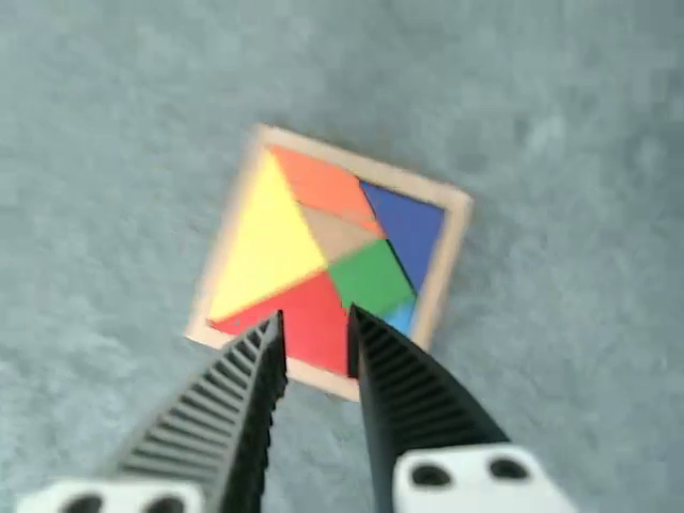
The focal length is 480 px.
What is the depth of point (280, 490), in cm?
25.7
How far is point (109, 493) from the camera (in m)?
0.070
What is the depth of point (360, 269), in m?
0.251
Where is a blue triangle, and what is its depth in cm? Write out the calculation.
Pixel: (409, 221)
Opposite edges: (388, 238), (442, 209)
Apparent span = √((442 - 388)² + (238 - 209)²) = 61 px
True span ≈ 3.2 cm
Distance = focal length × true span / apparent span = 480 × 3.2 / 61 = 25.2 cm
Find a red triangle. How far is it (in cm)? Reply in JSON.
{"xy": [312, 309], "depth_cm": 25.1}
